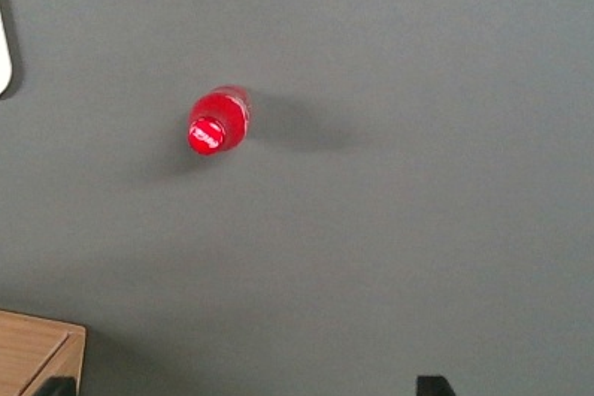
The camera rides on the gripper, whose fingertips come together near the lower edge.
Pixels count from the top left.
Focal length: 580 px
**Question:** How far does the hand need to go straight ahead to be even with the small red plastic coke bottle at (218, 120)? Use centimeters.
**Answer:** 30.0 centimeters ahead.

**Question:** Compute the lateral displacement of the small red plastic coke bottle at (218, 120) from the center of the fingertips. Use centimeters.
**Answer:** Best guess: 3.7 centimeters left.

